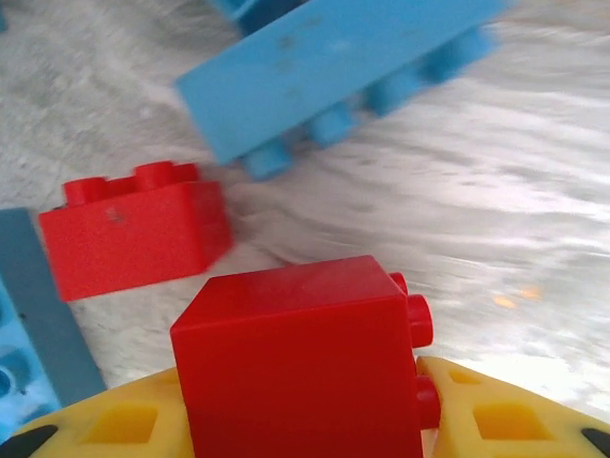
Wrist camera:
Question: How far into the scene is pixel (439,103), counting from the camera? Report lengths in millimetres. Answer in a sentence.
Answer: Measured from the camera, pixel (439,103) is 109 mm away.

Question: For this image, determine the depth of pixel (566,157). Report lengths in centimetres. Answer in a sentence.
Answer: Looking through the camera, pixel (566,157) is about 11.0 cm away.

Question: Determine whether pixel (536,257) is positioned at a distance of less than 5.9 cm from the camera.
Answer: no

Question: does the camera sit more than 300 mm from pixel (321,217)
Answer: no

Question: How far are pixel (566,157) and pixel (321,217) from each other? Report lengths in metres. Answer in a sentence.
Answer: In the real scene, pixel (566,157) and pixel (321,217) are separated by 0.067 m, point to point.

